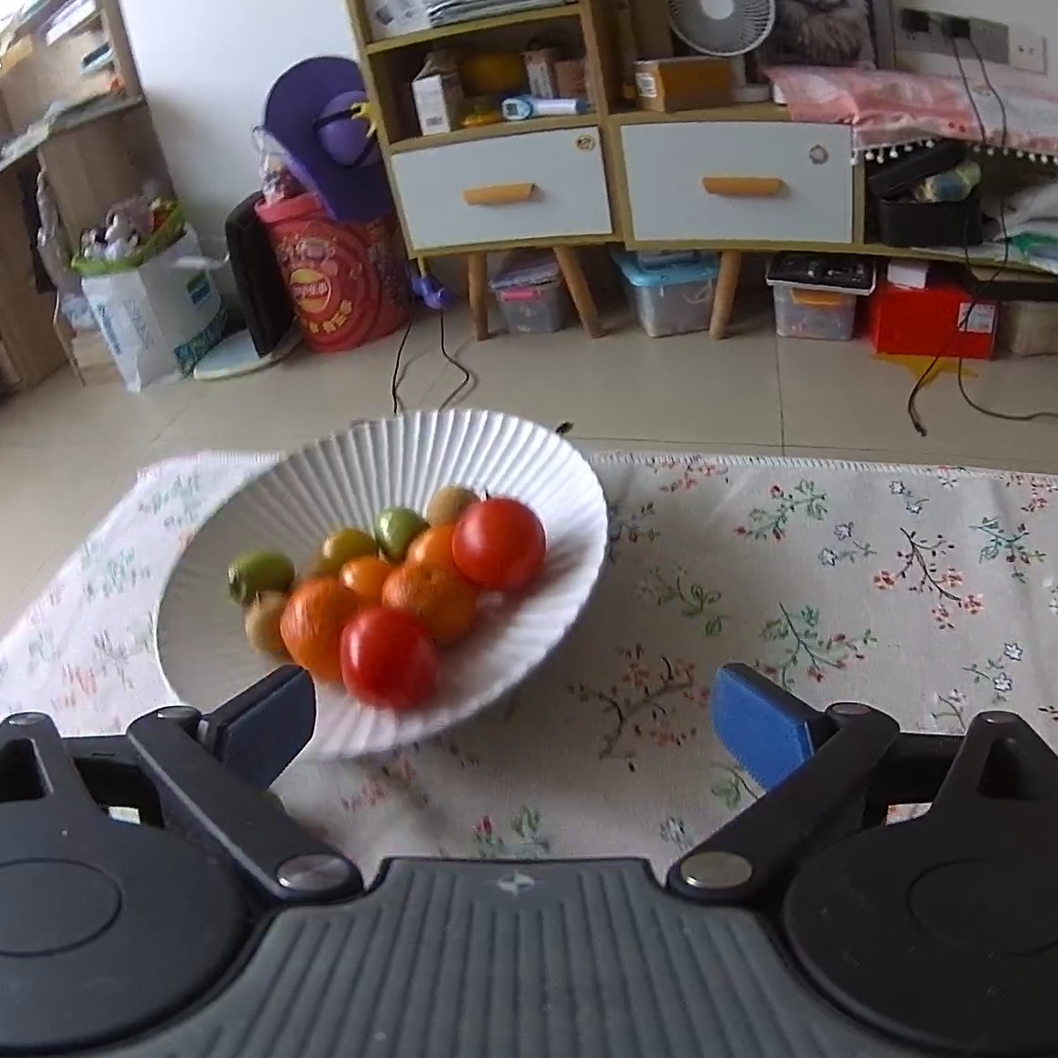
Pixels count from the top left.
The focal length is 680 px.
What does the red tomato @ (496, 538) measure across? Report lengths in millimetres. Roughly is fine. ~36 mm.
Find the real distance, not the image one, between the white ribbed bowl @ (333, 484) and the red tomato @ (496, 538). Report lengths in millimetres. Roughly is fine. ~130 mm.
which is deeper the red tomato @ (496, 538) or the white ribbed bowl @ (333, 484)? The white ribbed bowl.
